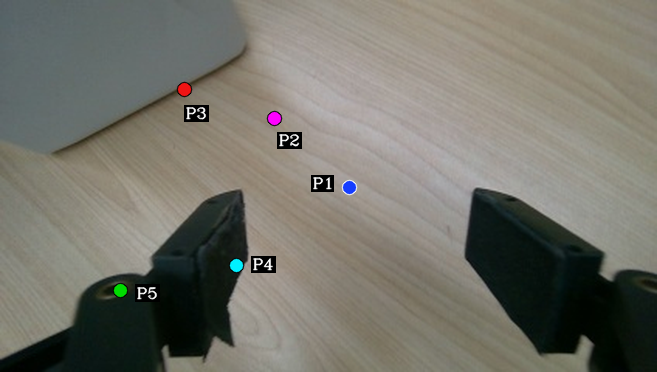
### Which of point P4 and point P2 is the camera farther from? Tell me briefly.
Point P2, by depth.

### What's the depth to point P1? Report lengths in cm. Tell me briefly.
19.5 cm from the camera.

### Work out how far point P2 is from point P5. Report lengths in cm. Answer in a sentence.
It's about 15.9 cm.

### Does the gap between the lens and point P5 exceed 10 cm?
no

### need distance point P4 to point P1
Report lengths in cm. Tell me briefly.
About 11.2 cm.

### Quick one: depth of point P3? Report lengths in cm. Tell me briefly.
Roughly 22.5 cm from the viewpoint.

